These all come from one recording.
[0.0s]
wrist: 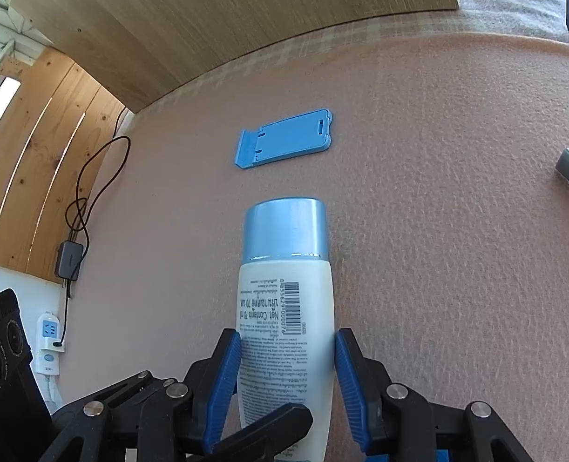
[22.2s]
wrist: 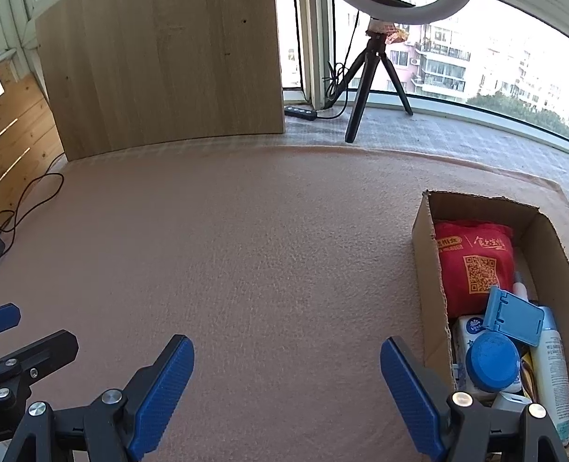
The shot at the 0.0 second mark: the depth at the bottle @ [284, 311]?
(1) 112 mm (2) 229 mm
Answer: 1
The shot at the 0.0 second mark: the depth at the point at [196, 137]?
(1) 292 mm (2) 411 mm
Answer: 1
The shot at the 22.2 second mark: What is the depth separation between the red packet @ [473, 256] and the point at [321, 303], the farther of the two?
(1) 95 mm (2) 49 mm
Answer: 2
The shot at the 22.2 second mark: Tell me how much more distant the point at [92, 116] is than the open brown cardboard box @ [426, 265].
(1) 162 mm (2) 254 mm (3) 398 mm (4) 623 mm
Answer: 2
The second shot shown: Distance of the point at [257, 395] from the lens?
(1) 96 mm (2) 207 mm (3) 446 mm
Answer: 2
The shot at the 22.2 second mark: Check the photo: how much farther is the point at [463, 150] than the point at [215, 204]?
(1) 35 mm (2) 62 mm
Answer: 2
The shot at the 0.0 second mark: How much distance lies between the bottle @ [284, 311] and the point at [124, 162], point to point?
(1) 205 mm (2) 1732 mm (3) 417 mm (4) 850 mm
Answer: 3
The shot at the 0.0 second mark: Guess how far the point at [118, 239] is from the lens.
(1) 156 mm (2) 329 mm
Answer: 2
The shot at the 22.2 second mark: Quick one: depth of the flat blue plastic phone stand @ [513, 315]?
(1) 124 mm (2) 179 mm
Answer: 2
